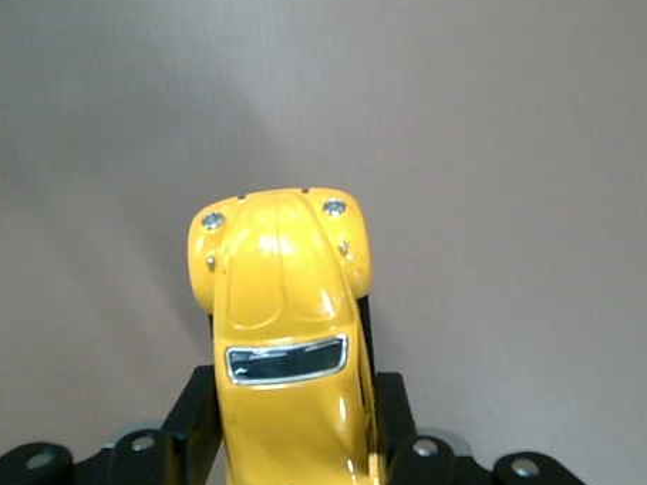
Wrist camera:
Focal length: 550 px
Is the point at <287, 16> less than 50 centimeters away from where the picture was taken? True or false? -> True.
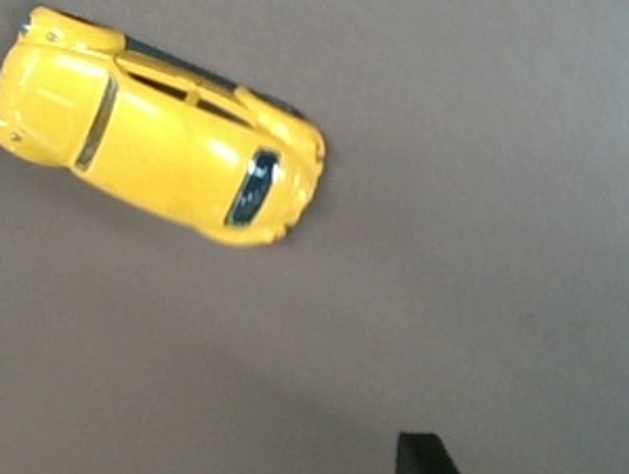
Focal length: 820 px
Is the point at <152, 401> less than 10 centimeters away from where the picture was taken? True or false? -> False.
